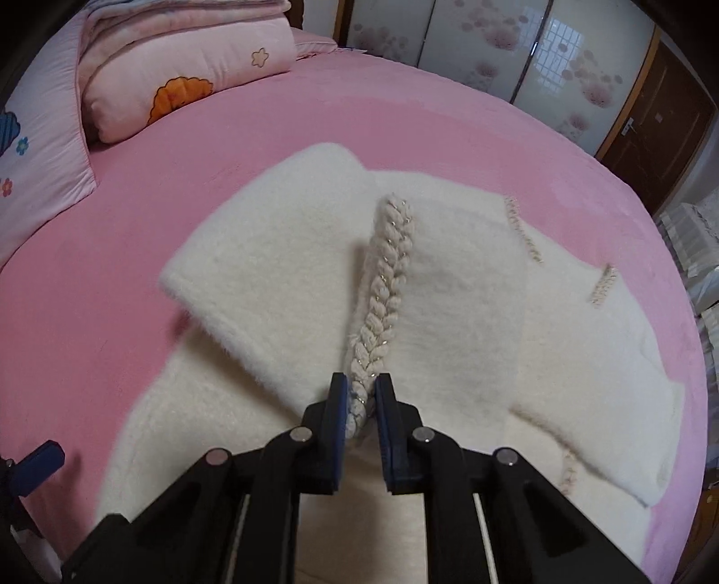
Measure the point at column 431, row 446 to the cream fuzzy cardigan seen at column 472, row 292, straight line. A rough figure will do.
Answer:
~4 inches.
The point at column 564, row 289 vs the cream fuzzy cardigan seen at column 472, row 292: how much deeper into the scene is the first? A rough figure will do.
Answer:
~4 inches.
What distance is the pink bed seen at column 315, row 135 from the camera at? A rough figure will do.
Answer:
~13 inches.
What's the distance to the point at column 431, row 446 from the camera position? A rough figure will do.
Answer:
~3 inches.
